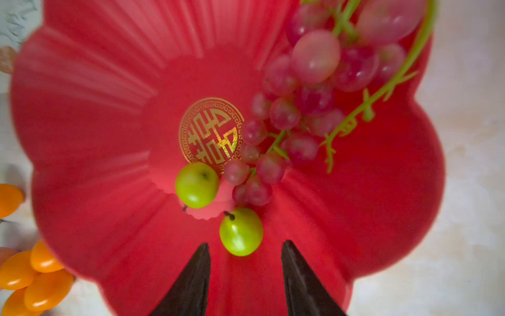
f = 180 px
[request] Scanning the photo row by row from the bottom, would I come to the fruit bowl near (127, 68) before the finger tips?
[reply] no
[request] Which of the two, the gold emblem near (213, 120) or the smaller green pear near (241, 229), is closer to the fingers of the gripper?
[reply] the smaller green pear
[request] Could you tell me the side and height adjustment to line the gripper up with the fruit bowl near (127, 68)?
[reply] left by 9.2 centimeters / up by 7.8 centimeters
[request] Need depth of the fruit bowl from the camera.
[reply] about 14.1 centimeters
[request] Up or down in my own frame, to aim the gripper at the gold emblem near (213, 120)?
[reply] up
